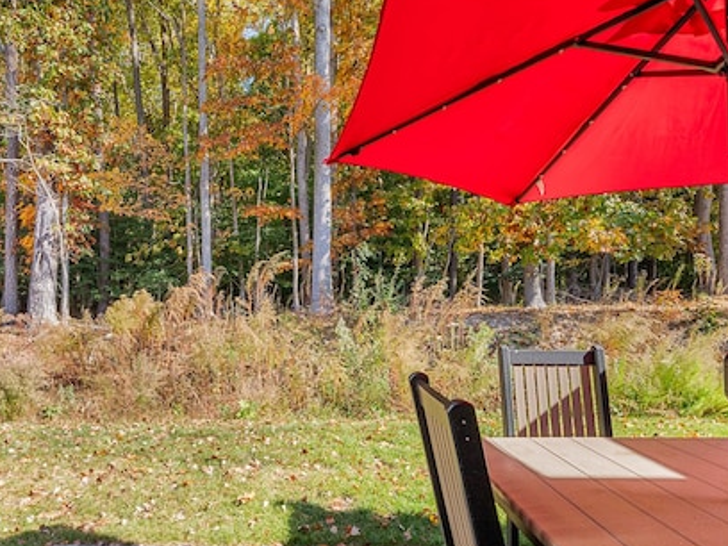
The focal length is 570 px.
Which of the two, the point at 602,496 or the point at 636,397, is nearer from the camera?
the point at 602,496

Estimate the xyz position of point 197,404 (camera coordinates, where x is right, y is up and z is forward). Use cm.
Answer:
(-156, -122, 516)

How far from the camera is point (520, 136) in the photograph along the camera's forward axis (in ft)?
7.04

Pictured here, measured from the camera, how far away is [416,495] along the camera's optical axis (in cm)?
347

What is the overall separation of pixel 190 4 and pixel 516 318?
10.3 m

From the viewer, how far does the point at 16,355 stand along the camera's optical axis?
5.42m

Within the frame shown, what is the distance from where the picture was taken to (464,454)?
1.04 m

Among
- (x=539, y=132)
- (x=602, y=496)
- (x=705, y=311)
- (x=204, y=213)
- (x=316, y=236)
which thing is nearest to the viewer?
(x=602, y=496)

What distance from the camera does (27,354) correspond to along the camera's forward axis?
5503 millimetres

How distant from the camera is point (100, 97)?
36.0ft

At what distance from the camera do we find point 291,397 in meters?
5.34

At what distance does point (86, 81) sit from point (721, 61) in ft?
36.1

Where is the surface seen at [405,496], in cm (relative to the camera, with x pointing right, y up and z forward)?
(24, -134, 344)

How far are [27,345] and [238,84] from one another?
33.8 feet

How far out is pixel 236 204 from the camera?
15.5 meters

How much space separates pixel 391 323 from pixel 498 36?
14.1 feet

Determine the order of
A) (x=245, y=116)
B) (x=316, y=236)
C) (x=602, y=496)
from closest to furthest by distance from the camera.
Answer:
1. (x=602, y=496)
2. (x=316, y=236)
3. (x=245, y=116)

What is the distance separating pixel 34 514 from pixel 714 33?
11.9ft

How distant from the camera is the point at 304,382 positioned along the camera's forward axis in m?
5.39

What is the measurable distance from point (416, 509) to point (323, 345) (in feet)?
9.18

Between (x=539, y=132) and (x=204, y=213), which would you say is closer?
(x=539, y=132)

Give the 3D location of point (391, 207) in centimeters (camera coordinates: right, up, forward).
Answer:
(58, 146, 1333)

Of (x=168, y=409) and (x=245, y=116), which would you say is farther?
(x=245, y=116)
